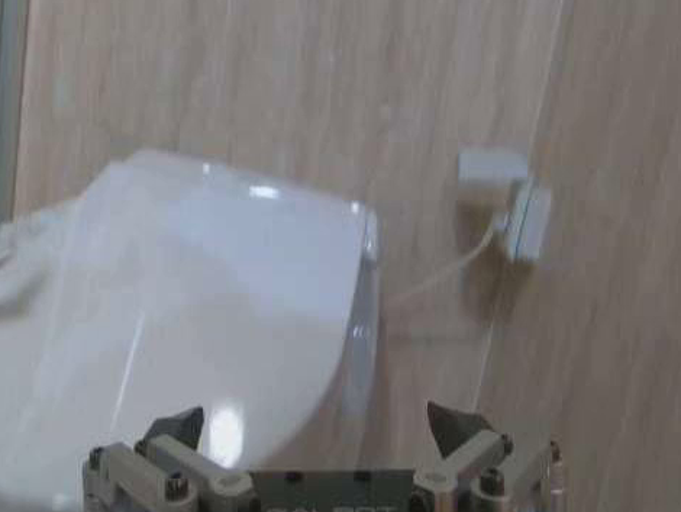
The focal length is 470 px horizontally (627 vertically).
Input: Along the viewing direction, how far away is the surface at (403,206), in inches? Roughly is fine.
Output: The surface at (403,206) sits about 34 in away.
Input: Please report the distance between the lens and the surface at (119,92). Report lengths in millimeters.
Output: Depth: 856 mm.
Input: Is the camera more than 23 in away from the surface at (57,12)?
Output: Yes
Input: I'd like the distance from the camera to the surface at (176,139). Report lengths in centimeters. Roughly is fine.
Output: 88 cm from the camera.
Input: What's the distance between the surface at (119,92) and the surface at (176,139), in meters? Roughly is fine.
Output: Around 0.12 m, point to point.
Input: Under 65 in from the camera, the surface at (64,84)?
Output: Yes
